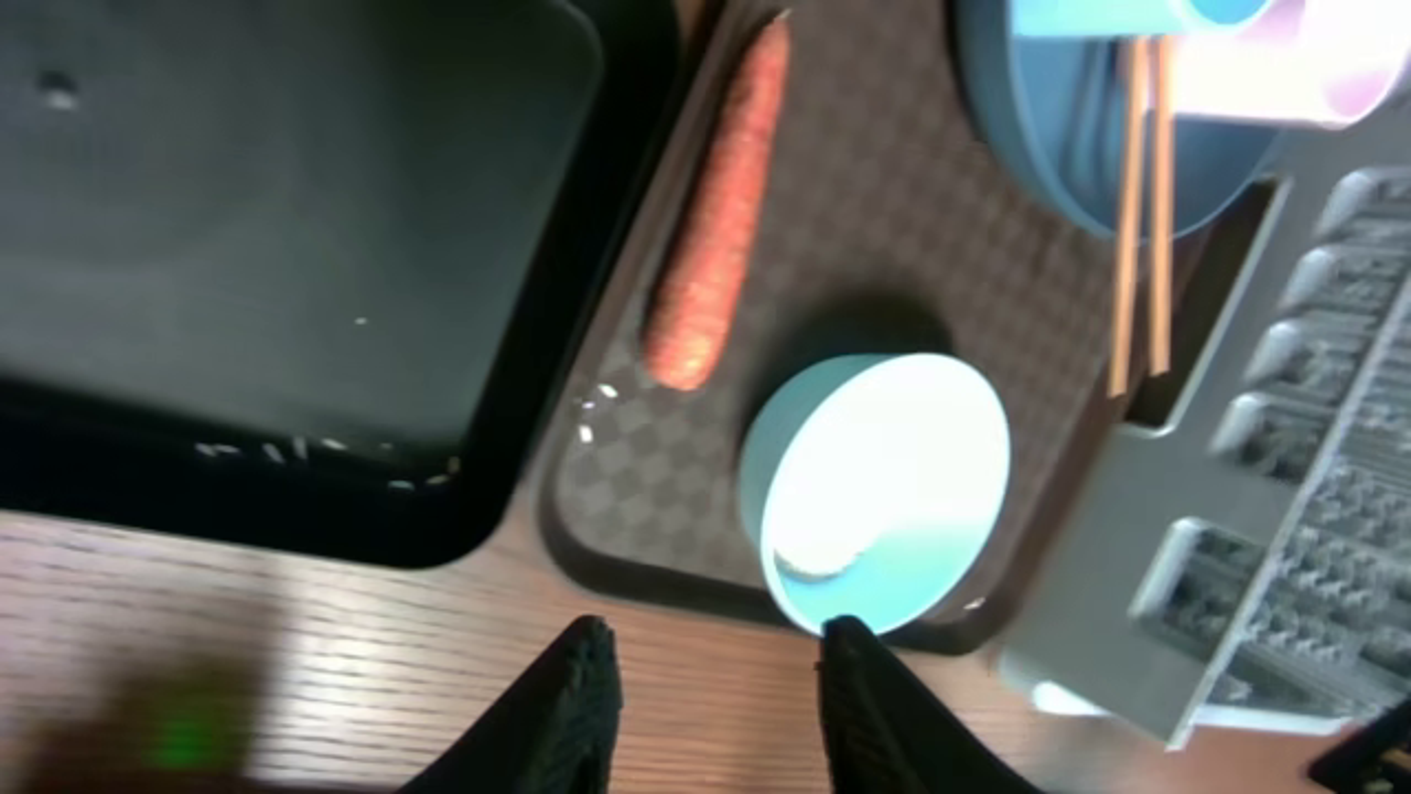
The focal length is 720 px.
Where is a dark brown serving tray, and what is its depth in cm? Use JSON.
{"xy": [913, 261], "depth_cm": 31.2}
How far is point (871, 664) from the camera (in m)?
0.076
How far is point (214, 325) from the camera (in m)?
0.203
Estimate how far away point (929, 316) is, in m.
0.325
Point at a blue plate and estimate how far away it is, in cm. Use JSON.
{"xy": [1046, 87], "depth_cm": 31.5}
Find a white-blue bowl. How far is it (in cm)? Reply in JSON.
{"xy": [874, 455], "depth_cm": 31.8}
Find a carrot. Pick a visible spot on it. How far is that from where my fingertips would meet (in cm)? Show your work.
Where the fingertips would meet: pixel (703, 652), depth ≈ 9.5 cm
Carrot: pixel (697, 296), depth ≈ 24.1 cm
Ahead = object depth − fingertip depth = 24.1 − 9.5 = 14.6 cm
Right of the fingertips ≈ -0.3 cm
Down from the fingertips ≈ -6.8 cm
Distance = √(ahead² + right² + down²) = √(14.6² + (-0.3)² + (-6.8)²) = 16.1 cm
